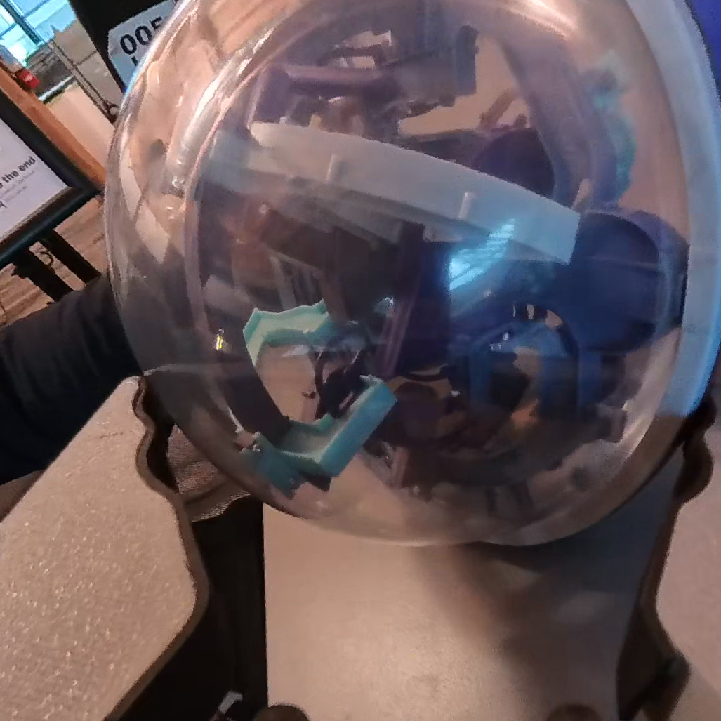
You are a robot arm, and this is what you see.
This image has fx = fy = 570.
what is the distance from camera to the point at <488, 565> minus the distance to the point at <472, 430>
(in m) A rough figure will do. Just the number. Answer: 0.07
What distance separates the point at <473, 64> from the camera? (in m) A rough figure will do. Just the number. Answer: 0.10
Measure the point at <570, 193> to the point at <289, 562>, straight line. (in m) A rough figure will do. Just the number. Answer: 0.18
